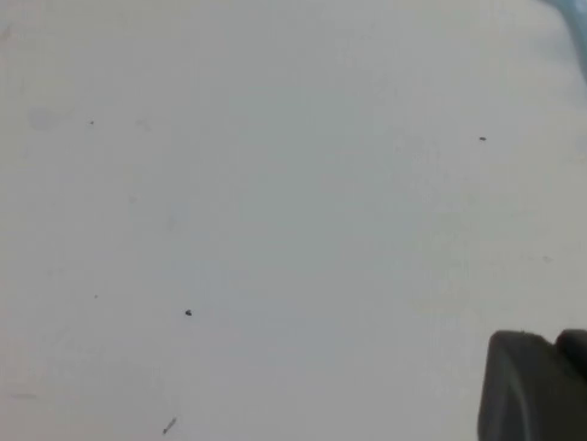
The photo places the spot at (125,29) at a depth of 47.5 centimetres.
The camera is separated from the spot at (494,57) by 41.2 centimetres.
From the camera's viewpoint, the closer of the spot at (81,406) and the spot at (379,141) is the spot at (81,406).
